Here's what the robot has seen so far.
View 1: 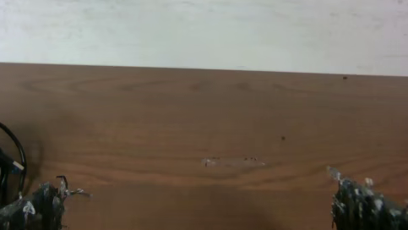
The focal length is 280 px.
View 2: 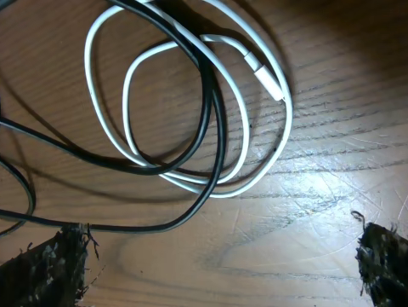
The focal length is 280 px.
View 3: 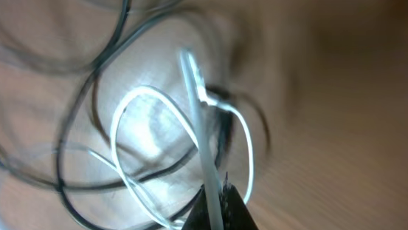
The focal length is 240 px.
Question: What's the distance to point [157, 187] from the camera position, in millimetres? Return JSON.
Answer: {"value_mm": 207}

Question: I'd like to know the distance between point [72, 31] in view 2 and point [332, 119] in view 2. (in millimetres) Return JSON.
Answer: {"value_mm": 142}

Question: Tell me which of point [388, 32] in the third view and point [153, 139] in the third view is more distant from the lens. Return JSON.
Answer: {"value": "point [153, 139] in the third view"}

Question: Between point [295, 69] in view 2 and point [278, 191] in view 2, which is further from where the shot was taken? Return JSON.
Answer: {"value": "point [278, 191] in view 2"}

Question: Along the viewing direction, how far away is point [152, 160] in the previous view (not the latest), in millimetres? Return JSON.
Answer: {"value_mm": 174}

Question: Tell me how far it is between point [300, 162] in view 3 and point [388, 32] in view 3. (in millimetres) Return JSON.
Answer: {"value_mm": 106}

